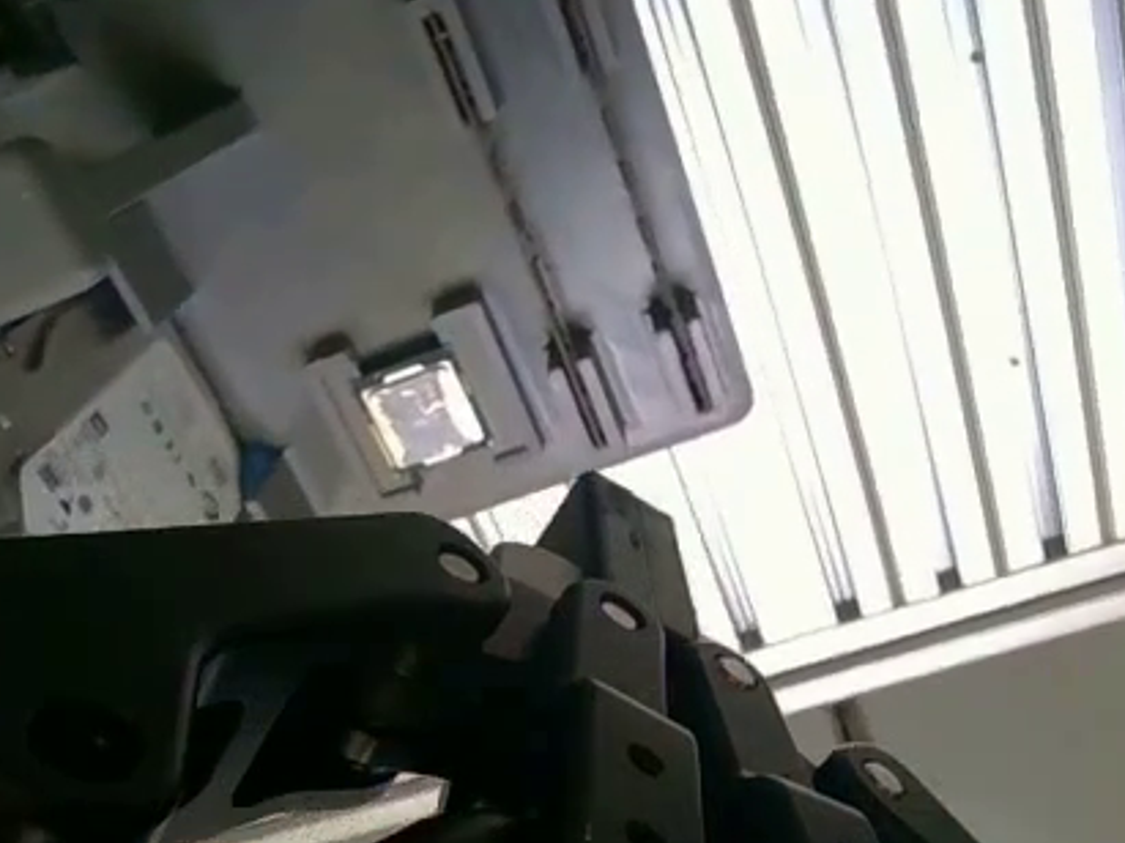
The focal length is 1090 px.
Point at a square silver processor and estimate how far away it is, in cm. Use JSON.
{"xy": [425, 425], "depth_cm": 35.9}
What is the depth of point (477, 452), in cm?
37.1
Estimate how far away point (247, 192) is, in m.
0.33
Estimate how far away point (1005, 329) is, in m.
0.36
